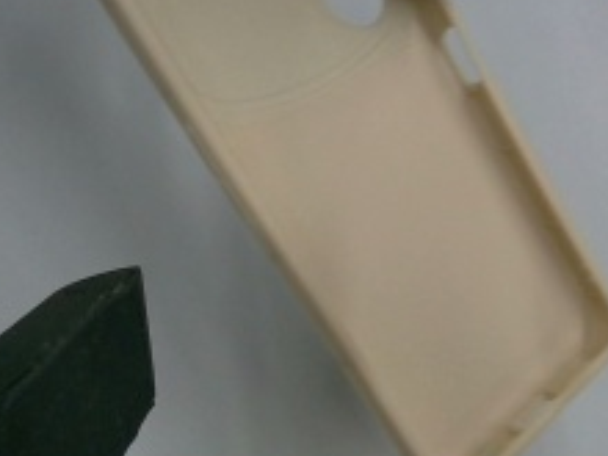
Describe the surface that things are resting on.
It is a plain, smooth-looking grey surface.

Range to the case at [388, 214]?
16.4 centimetres

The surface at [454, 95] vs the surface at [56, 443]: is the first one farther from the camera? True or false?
true

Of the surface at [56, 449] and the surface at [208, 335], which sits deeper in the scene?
the surface at [208, 335]

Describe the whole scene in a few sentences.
A cream phone case lies with its hollow inner side facing up on a plain grey surface, running diagonally across the view and cut off at the edges. A rounded cutout is visible near the top, and there are openings along its rim. A dark, angular shape, probably part of the gripper, juts in at the lower left, and the image is somewhat blurry.

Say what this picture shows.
The picture shows a close, slightly blurry view of an empty cream phone case on a grey surface, with a dark angular shape, likely a gripper finger, at the lower left.

